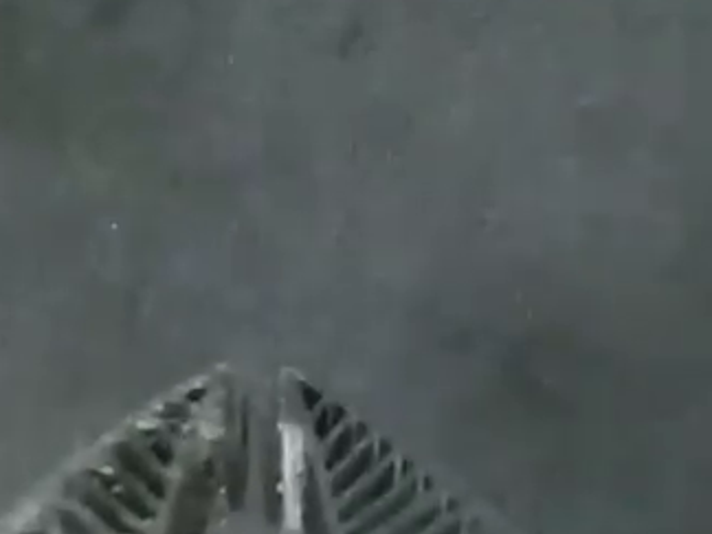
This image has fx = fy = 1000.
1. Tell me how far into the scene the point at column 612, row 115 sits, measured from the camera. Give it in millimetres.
244 mm.
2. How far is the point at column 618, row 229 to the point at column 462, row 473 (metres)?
0.070 m.
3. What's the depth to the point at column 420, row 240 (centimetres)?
23.2 cm.
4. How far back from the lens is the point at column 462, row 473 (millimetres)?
233 mm.
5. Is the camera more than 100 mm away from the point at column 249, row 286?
Yes.
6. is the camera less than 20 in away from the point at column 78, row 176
Yes.
